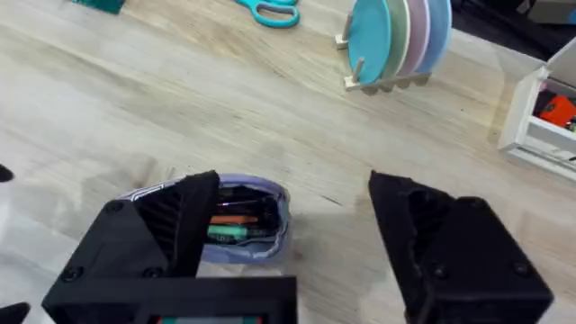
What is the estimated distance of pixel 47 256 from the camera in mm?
425

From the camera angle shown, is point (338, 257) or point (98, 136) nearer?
point (338, 257)

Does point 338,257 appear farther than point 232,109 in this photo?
No

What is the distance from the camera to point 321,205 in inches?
17.25

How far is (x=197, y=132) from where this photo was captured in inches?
18.21

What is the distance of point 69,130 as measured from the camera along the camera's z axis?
46.4 cm

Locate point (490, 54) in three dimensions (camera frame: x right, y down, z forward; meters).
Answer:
(0.294, -0.153, 0.489)

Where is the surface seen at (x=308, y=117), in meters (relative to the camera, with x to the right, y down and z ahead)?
(0.023, -0.056, 0.467)

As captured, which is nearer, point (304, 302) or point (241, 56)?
point (304, 302)

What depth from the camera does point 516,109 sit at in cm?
45.0

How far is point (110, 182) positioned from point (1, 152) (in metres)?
0.16

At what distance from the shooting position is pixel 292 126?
18.27 inches

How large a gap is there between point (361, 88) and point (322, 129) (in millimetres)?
84

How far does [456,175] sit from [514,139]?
0.268 ft

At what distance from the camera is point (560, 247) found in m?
0.42

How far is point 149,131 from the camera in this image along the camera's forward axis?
46.3 centimetres

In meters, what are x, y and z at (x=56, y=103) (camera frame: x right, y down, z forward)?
(-0.339, -0.077, 0.473)

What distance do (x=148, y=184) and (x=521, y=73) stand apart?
55.6 cm

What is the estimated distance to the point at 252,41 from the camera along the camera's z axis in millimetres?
495

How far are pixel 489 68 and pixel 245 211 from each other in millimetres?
406

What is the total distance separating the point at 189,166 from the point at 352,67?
0.882 feet
